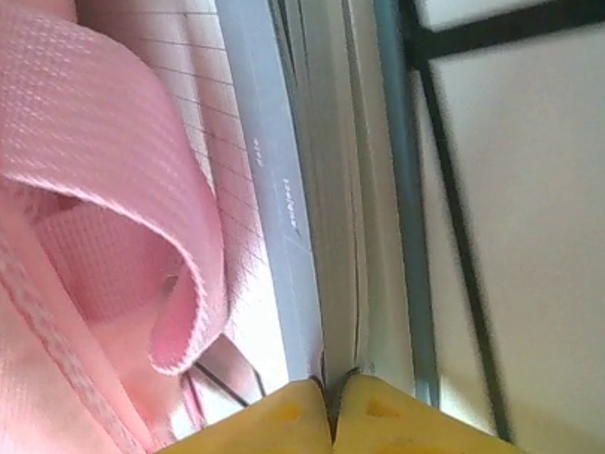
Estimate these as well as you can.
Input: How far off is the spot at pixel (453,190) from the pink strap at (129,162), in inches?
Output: It comes to 2.1in.
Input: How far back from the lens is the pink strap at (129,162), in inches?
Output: Roughly 3.9in.
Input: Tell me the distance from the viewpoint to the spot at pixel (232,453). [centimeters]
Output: About 7.1cm.
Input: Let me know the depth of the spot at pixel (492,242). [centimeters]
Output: Depth: 7.2cm.
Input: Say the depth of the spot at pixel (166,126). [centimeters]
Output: The depth is 10.3cm.
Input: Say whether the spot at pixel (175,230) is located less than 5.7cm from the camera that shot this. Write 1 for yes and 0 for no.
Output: 0
